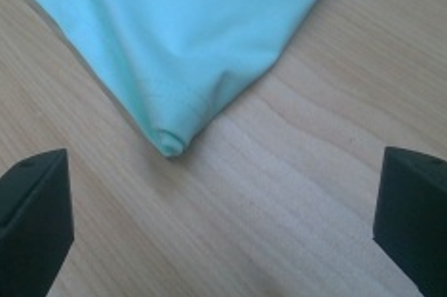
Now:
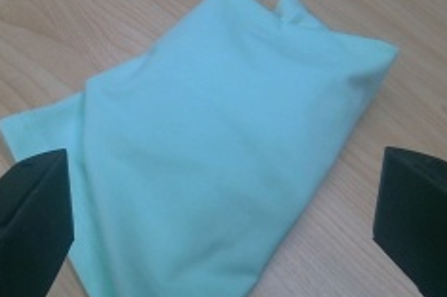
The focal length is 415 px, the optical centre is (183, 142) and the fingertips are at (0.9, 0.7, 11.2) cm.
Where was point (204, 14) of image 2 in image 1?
out of view
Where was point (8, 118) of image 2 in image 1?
out of view
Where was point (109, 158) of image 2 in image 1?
out of view
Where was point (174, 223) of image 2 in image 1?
[184, 6]
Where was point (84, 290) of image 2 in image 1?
[96, 76]
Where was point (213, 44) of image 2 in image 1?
out of view
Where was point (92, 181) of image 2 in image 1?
out of view
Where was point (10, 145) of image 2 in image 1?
out of view
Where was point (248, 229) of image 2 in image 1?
[264, 8]
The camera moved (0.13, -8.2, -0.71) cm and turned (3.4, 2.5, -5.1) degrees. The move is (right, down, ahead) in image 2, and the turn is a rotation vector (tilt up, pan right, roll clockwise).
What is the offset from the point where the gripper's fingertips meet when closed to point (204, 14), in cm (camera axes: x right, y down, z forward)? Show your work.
Match in image 1: out of view, so can't triangulate
Depth ≈ 23.4 cm
Right of the camera = (x − centre x) × depth / focal length = (204 − 183) × 23.4 / 415 = 1.2 cm
Down from the camera = (y − centre y) × depth / focal length = (14 − 142) × 23.4 / 415 = -7.2 cm
Offset = (right, down, depth) − fingertips = (1.2, -7.2, 23.4) − (0.9, 0.7, 11.2) = (0.3, -7.9, 12.2) cm
Is that point where the fingertips would close? no
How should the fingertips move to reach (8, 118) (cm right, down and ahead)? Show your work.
Match in image 1: out of view, so can't triangulate
Depth ≈ 20.5 cm
Right of the camera = (x − centre x) × depth / focal length = (8 − 183) × 20.5 / 415 = -8.6 cm
Down from the camera = (y − centre y) × depth / focal length = (118 − 142) × 20.5 / 415 = -1.2 cm
Offset = (right, down, depth) − fingertips = (-8.6, -1.2, 20.5) − (0.9, 0.7, 11.2) = (-9.5, -1.9, 9.3) cm
Is that point where the fingertips would close? no
